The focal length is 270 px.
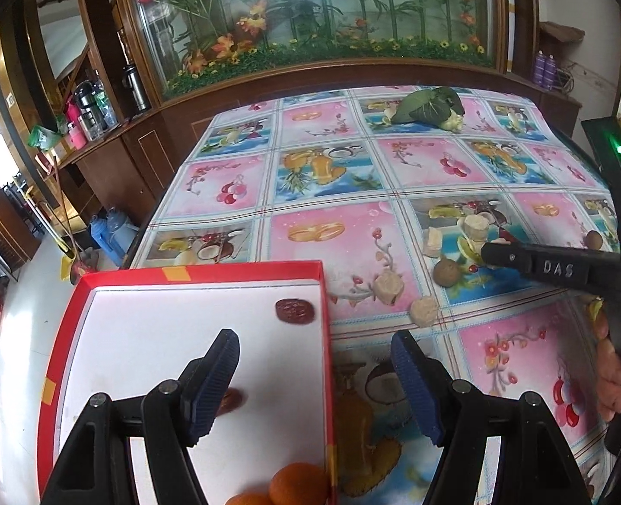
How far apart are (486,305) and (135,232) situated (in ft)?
5.29

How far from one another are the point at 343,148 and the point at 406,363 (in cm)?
32.3

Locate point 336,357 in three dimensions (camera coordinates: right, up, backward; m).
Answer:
(0.018, -0.072, -0.172)

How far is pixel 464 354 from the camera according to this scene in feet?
0.51

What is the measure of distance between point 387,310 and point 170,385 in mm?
158

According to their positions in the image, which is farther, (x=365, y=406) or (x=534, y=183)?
(x=534, y=183)

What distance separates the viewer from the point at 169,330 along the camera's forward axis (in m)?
0.19

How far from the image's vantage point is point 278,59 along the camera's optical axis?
0.98 meters

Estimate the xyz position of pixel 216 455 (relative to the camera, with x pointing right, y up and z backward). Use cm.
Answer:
(-6.1, -12.9, -12.6)

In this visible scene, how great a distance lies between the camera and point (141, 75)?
2.939ft

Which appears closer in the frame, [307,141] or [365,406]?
[365,406]

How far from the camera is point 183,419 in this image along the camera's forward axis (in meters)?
0.06

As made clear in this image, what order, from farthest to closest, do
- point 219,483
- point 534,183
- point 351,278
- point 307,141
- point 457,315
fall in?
point 307,141 > point 534,183 > point 351,278 > point 457,315 > point 219,483

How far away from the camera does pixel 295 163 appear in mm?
343

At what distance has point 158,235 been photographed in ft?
0.91

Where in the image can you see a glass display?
[318,27]

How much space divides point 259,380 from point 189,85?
1.36 m

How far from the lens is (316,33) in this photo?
0.92 metres

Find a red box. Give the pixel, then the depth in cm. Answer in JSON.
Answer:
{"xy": [329, 342], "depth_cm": 15.2}
